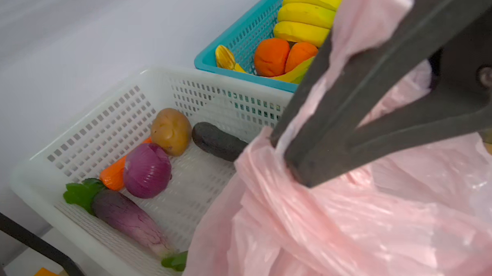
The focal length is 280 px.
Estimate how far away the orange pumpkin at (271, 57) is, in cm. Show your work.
Physical size ~ 6.3 cm
Edges: (254, 54), (286, 60)
Size in pixels = sqrt((286 - 254)**2 + (60 - 54)**2) = 33 px
Depth = focal length * physical size / size in pixels = 280 * 6.3 / 33 = 53.5 cm
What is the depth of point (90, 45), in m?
0.399
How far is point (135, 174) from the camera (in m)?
0.373
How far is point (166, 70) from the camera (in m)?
0.448
